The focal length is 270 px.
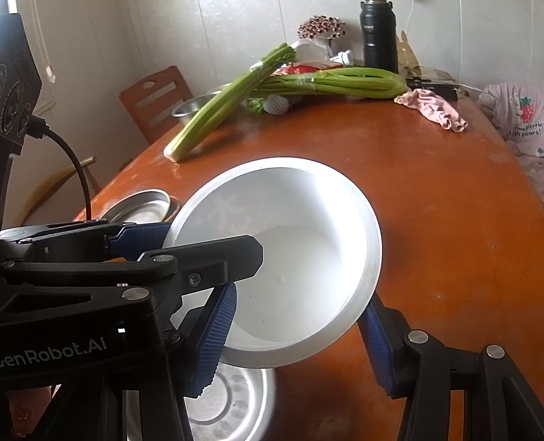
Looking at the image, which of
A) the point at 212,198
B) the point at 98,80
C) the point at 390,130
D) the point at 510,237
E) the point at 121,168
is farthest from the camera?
the point at 121,168

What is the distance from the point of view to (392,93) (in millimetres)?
563

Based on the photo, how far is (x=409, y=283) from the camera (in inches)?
9.08

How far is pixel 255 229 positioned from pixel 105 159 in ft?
4.418

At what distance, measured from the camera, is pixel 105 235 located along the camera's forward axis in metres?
0.126

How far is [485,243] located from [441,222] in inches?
2.44

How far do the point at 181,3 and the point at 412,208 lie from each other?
4.614 feet

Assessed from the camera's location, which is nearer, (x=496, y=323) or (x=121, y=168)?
(x=496, y=323)

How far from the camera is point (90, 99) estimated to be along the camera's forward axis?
3.316 ft

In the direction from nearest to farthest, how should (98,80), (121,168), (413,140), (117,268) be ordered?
(117,268), (413,140), (98,80), (121,168)

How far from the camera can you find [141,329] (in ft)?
0.185

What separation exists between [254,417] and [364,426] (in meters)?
0.083

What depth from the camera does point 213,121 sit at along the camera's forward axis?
536 millimetres

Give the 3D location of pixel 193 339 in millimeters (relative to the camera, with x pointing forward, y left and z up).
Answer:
(78, 25, -38)

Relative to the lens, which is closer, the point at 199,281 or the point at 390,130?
the point at 199,281

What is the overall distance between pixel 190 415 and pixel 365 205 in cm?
21.5

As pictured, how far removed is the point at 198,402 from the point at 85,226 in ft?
0.547

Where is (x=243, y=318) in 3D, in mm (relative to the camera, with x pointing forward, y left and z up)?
(146, 17, -55)

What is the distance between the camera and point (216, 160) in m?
0.498

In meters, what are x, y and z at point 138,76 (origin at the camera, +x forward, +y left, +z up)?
(1.275, 0.789, 0.816)

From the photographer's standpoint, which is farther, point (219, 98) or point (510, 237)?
point (219, 98)

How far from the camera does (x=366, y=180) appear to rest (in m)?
0.360

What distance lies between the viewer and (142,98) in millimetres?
1087
